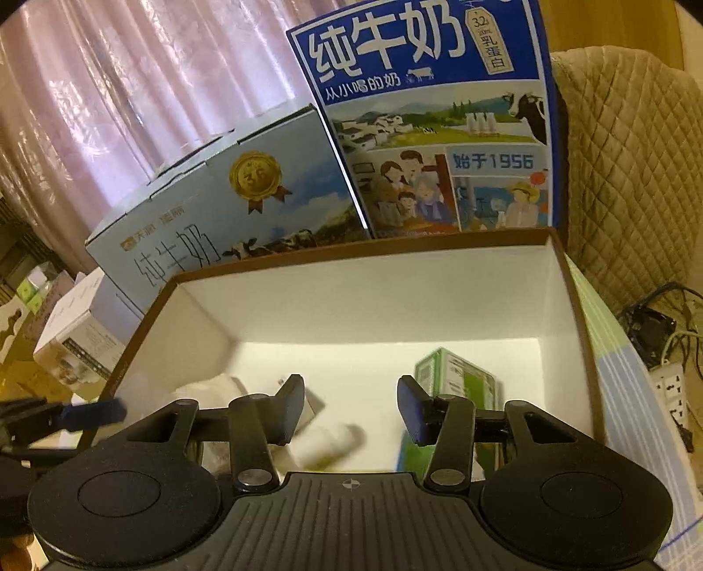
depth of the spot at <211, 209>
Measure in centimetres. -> 28 cm
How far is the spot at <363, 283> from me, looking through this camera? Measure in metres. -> 0.25 m
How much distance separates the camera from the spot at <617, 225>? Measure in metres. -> 0.36 m
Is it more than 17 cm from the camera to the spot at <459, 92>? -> Yes
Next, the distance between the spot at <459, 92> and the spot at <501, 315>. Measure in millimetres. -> 192 mm
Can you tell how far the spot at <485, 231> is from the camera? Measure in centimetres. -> 20 cm
